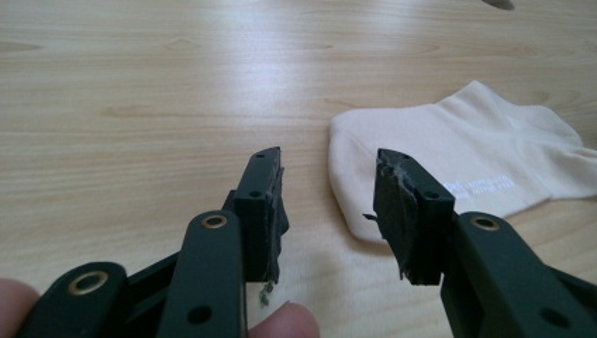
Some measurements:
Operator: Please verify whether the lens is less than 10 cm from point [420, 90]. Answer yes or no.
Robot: No
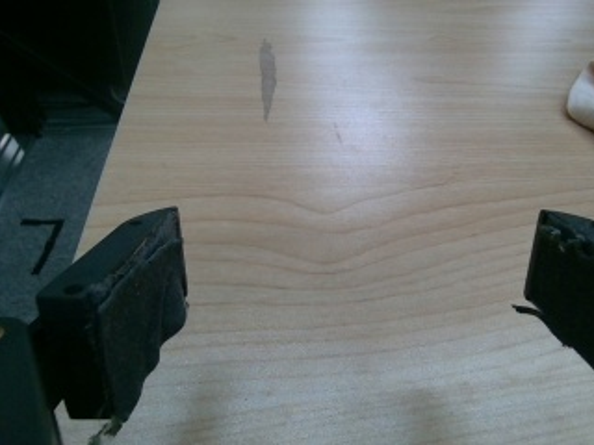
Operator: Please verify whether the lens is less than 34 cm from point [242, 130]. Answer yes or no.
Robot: Yes
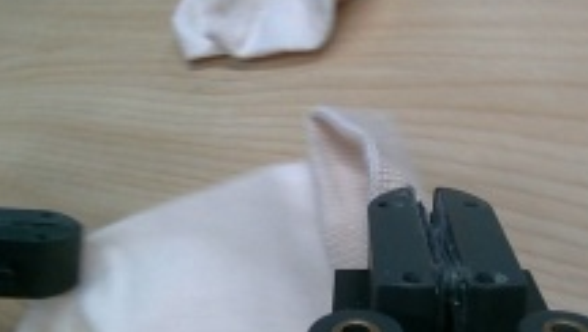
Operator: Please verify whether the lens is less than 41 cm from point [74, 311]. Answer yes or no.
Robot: Yes
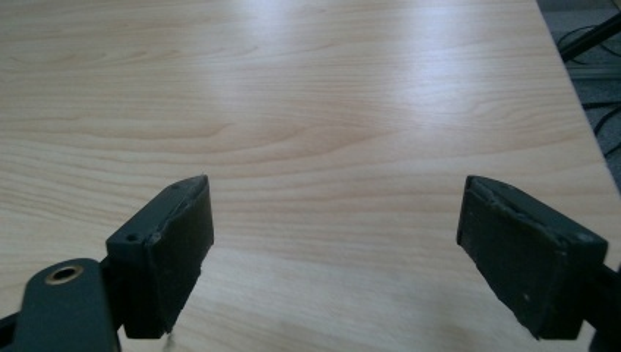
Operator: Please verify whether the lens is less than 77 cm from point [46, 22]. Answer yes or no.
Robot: Yes
